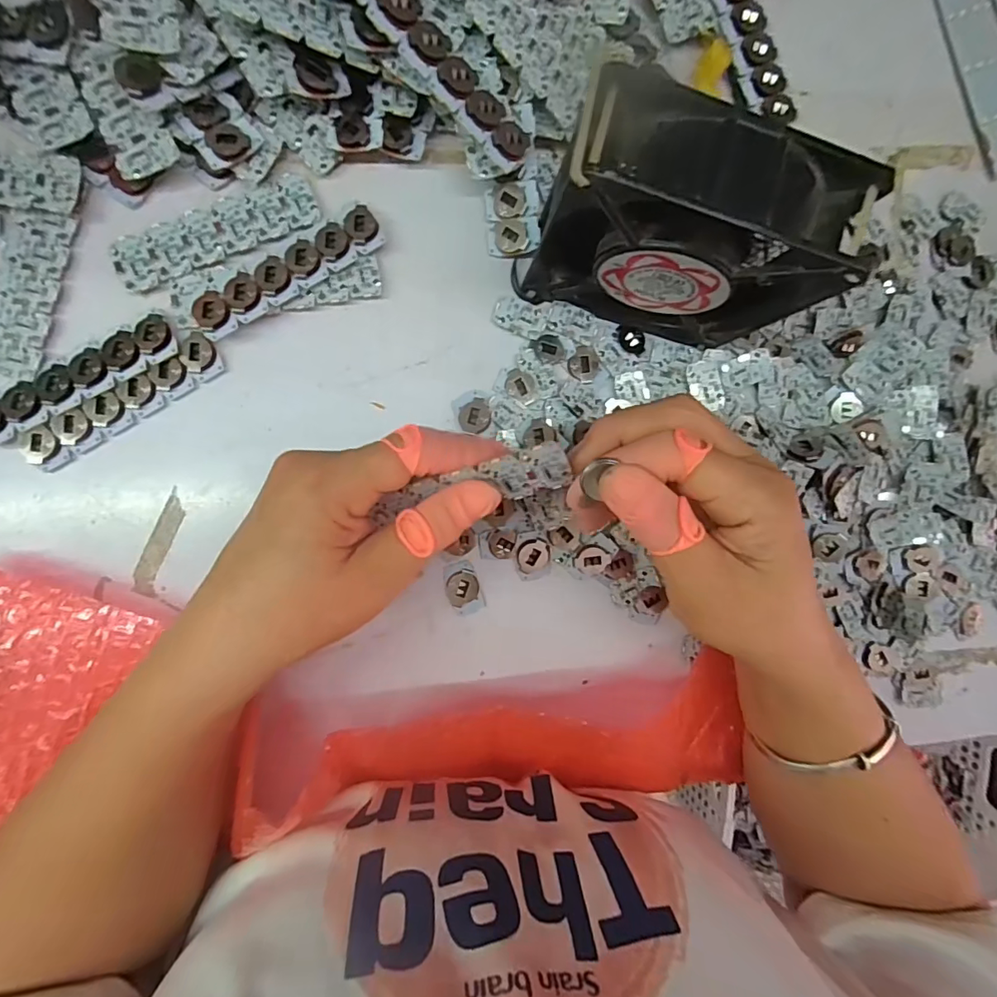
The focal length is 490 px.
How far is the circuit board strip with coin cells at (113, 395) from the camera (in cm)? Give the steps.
Endpoints: (6, 445), (205, 334)
True span ≈ 11.9 cm
Span in pixels = sqrt((205 - 6)^2 + (445 - 334)^2) = 228 px
Distance from the camera = focal length * true span / span in pixels = 490 * 11.9 / 228 = 25.6 cm
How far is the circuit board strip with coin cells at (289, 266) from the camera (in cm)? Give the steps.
Endpoints: (193, 326), (384, 240)
True span ≈ 11.0 cm
Span in pixels = sqrt((384 - 193)^2 + (326 - 240)^2) = 209 px
Distance from the camera = focal length * true span / span in pixels = 490 * 11.0 / 209 = 25.8 cm
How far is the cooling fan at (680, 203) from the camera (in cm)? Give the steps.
Endpoints: (567, 150), (869, 275)
True span ≈ 15.1 cm
Span in pixels = sqrt((869 - 567)^2 + (275 - 150)^2) = 327 px
Distance from the camera = focal length * true span / span in pixels = 490 * 15.1 / 327 = 22.6 cm
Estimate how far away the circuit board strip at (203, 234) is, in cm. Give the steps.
Endpoints: (117, 273), (314, 193)
True span ≈ 11.2 cm
Span in pixels = sqrt((314 - 117)^2 + (273 - 193)^2) = 213 px
Distance from the camera = focal length * true span / span in pixels = 490 * 11.2 / 213 = 25.8 cm
